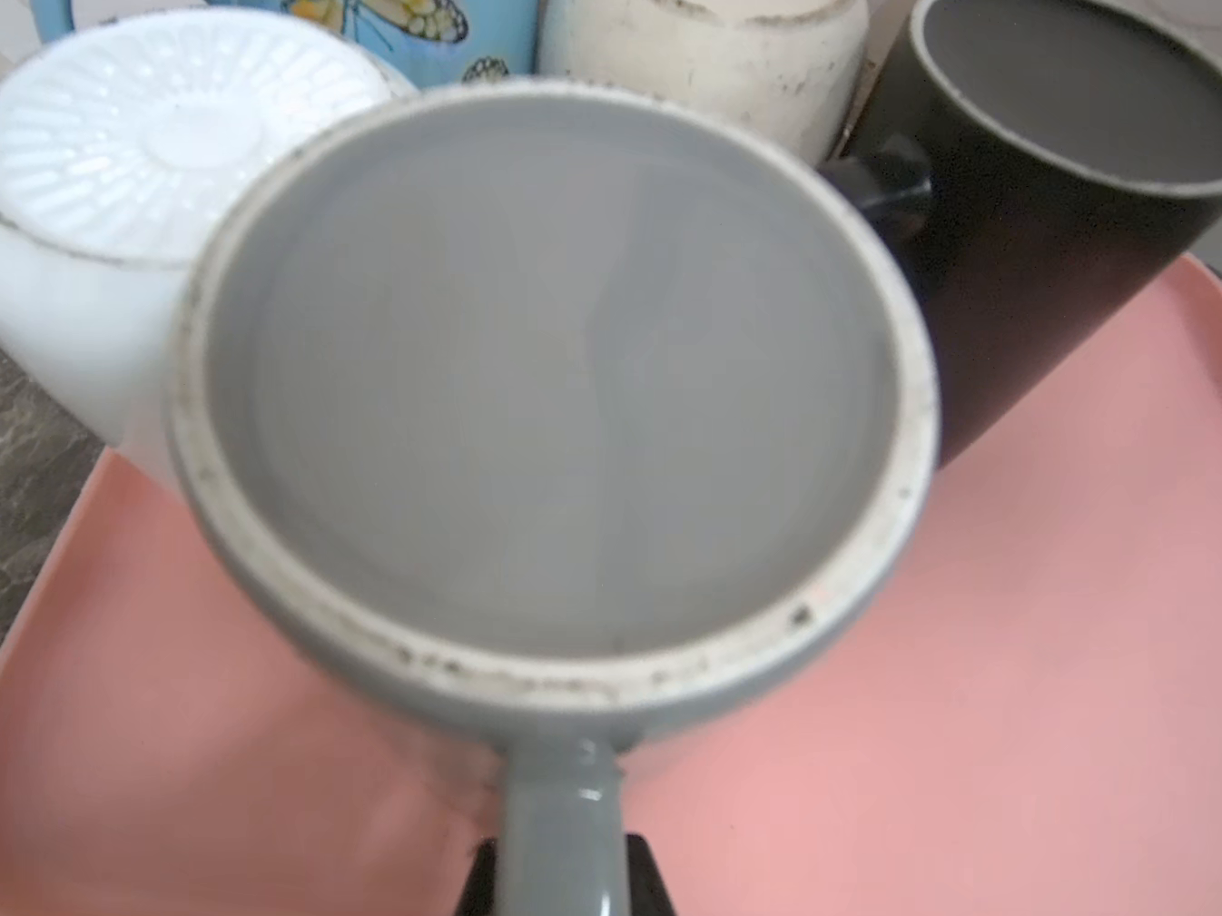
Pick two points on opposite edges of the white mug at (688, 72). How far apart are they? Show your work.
Real size ≈ 7.9 cm
Endpoints: (542, 72), (858, 72)
Size in pixels = 858 - 542 = 316 px
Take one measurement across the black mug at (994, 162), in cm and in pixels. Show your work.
Real size ≈ 7.5 cm
Endpoints: (892, 49), (1122, 304)
Size in pixels = sqrt((1122 - 892)^2 + (304 - 49)^2) = 343 px
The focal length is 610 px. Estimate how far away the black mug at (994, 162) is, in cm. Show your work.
Distance from the camera = focal length * real size / size in pixels = 610 * 7.5 / 343 = 13.3 cm
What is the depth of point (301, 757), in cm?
14.7
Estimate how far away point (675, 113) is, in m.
0.075
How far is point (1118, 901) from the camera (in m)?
0.150
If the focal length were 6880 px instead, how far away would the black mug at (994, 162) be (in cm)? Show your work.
Distance from the camera = focal length * real size / size in pixels = 6880 * 7.5 / 343 = 150.4 cm
